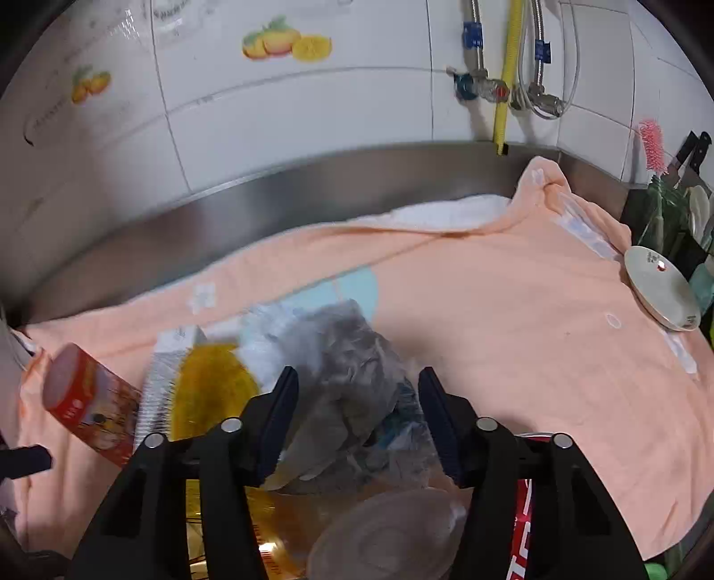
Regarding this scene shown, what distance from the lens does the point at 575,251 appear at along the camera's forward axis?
1.005ft

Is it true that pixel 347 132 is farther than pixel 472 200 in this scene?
No

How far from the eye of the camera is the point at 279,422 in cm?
8.3

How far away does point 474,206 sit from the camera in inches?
13.35

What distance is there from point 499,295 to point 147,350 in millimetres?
401

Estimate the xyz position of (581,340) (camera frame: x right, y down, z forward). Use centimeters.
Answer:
(23.1, 3.8, 20.9)

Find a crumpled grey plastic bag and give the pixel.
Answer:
(353, 379)

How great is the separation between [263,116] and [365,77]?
0.424ft

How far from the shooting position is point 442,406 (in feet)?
0.281

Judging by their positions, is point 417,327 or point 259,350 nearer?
point 259,350

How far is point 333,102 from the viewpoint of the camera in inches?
10.14

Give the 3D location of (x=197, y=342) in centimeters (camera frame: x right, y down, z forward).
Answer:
(-12.0, 3.0, 18.1)

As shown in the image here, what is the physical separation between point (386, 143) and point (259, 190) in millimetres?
173

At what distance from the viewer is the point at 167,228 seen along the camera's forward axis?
26.5 centimetres

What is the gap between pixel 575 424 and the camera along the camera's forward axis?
0.156 metres

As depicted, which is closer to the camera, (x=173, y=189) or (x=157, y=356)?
(x=157, y=356)

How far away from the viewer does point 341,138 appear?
11.52 inches

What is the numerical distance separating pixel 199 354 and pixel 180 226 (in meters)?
0.229
